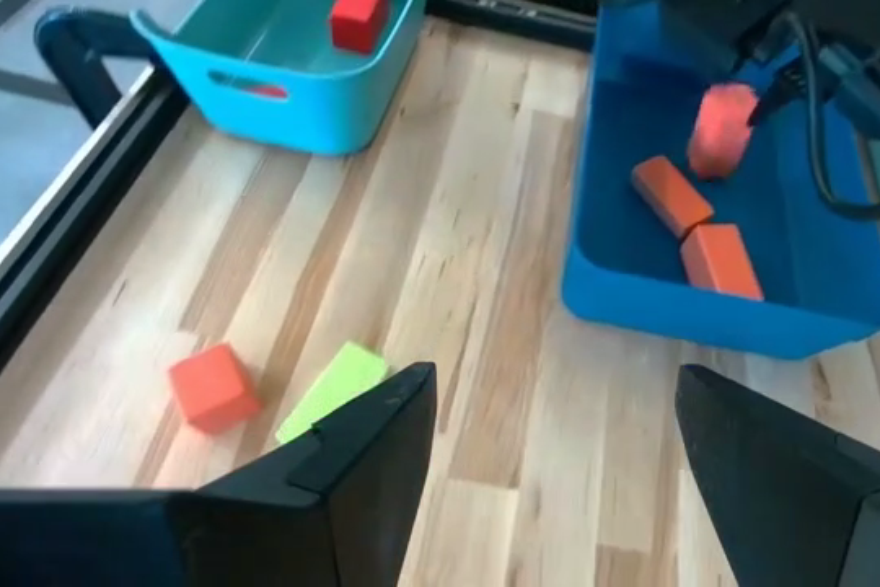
Suppose the orange block seen at <215, 398> stays put and the gripper edges left from the camera's view. Does the gap between them shrink?
[A] no
[B] yes
Answer: B
Would pulling the orange-red bar block seen at <665, 188> toward the orange block seen at <215, 398> mean dragging it to the right in the image?
[A] no
[B] yes
Answer: A
Treated as a south-up map, would the orange block seen at <215, 398> lie to the south of the orange-red bar block seen at <665, 188>?
[A] yes
[B] no
Answer: B
